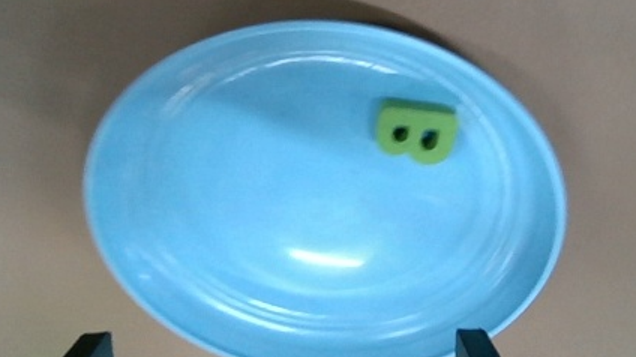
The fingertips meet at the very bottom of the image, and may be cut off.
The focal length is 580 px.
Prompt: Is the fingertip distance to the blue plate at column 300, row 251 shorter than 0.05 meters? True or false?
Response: false

